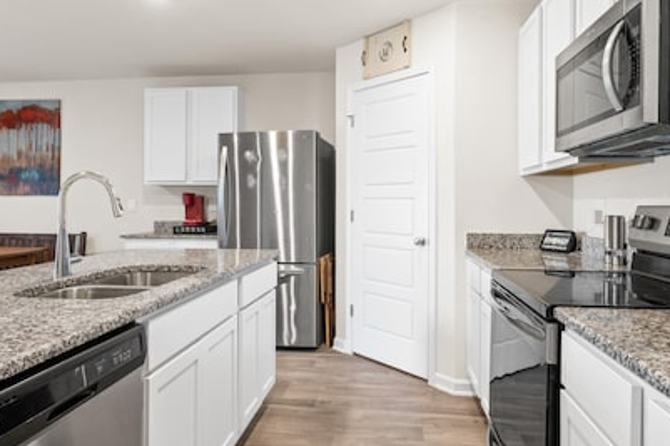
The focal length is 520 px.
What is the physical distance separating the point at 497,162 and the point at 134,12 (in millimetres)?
2579

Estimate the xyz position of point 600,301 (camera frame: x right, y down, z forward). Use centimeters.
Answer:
(74, 22, 146)

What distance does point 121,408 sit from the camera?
1.29 metres

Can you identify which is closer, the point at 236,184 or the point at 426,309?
the point at 426,309

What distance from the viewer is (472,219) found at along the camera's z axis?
3230mm

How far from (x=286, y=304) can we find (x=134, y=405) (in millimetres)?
2807

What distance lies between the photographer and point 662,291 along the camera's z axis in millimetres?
1646

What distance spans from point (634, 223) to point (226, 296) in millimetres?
1709

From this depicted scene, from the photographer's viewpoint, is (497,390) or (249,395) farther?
(249,395)

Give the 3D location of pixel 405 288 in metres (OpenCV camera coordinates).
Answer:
(0.48, 0.44, 3.56)

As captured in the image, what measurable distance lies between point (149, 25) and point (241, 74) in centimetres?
142

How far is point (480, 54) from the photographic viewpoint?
3.18 meters

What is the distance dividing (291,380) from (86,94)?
3.73 metres

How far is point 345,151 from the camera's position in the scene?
4.00 m

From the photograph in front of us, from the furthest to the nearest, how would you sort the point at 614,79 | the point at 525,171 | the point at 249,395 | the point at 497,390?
1. the point at 525,171
2. the point at 249,395
3. the point at 497,390
4. the point at 614,79

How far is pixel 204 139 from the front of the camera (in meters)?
4.72

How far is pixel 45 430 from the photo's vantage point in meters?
1.02

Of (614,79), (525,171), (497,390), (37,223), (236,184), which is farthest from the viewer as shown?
(37,223)

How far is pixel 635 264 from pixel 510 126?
1.34m

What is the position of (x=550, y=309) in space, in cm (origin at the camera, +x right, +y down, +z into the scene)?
(58, 23, 140)

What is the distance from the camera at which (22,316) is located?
1.22m

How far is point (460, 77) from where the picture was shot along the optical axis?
3.19 m

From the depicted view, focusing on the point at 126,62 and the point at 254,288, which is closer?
the point at 254,288
